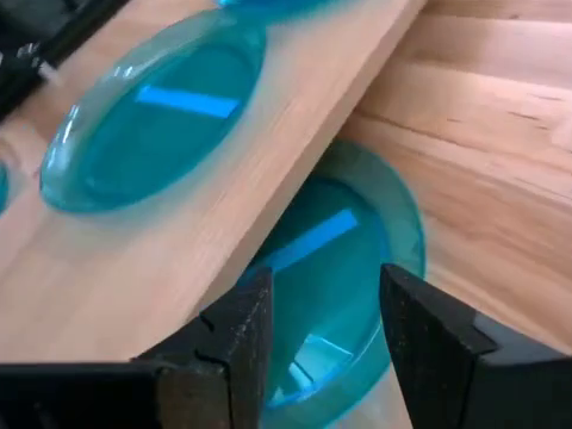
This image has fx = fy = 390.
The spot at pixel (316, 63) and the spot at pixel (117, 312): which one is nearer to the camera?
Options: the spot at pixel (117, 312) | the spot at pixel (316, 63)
the spot at pixel (117, 312)
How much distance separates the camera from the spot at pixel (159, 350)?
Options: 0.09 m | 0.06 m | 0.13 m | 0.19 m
0.06 m
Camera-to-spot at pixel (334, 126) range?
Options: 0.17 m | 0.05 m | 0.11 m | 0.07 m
0.17 m
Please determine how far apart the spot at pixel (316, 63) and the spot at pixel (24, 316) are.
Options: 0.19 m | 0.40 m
0.19 m
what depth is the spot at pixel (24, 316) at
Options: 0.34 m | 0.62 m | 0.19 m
0.19 m
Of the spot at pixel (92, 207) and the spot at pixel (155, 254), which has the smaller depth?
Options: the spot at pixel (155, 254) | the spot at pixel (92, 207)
the spot at pixel (155, 254)
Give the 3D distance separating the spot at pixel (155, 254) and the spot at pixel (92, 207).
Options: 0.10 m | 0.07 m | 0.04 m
0.07 m
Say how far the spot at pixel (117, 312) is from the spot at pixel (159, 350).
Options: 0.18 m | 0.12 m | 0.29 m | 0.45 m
0.12 m
